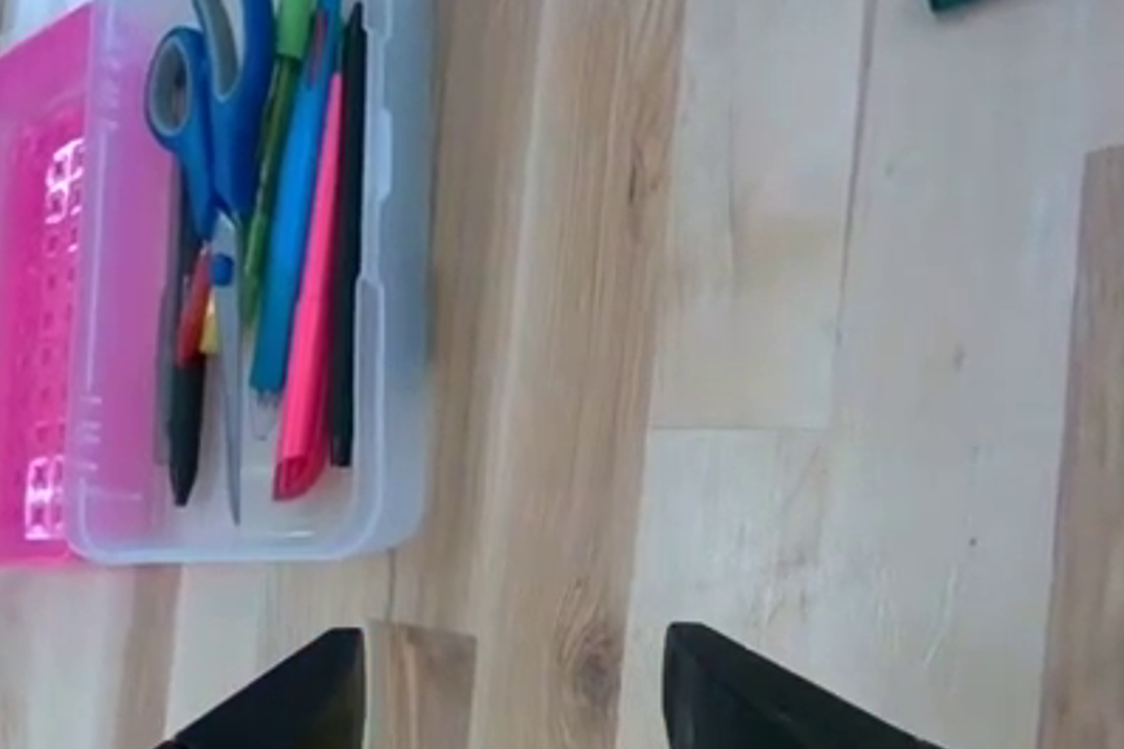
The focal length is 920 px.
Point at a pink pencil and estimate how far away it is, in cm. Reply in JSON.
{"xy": [306, 385], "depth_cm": 28.1}
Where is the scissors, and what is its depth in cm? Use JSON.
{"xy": [213, 69], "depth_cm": 29.4}
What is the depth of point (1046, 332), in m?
0.180
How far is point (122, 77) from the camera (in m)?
0.328
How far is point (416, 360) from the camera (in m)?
0.263
